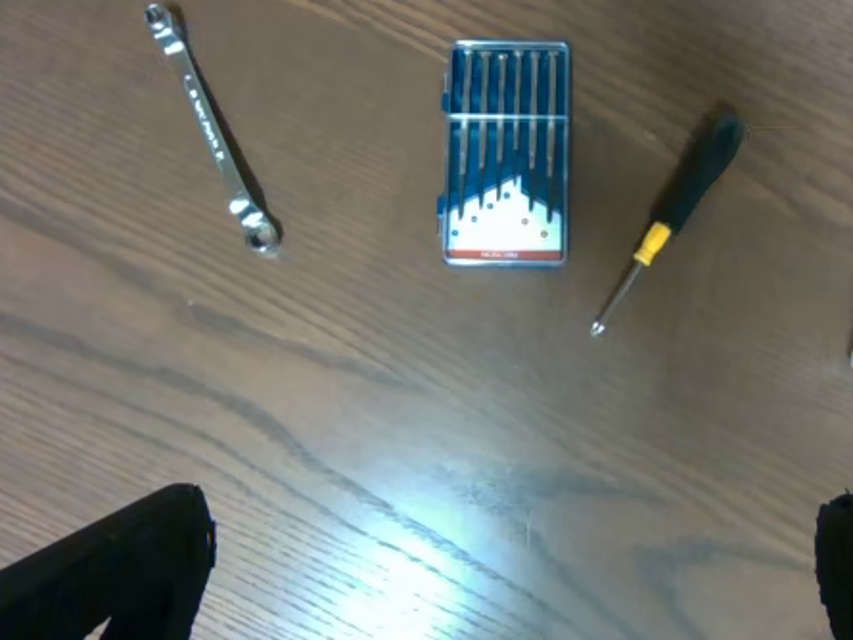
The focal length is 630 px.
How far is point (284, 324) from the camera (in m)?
0.362
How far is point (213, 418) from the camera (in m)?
0.357
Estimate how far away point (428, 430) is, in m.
0.355
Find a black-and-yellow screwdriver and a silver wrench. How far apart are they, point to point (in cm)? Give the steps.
Black-and-yellow screwdriver: pixel (714, 150), depth ≈ 36.6 cm
Silver wrench: pixel (263, 236), depth ≈ 36.4 cm
Gap across the image ≈ 26.9 cm
Depth gap = 36.6 - 36.4 = 0.2 cm
Total distance = √(gap across the image² + depth gap²) = √(26.9² + 0.2²) = 26.9 cm
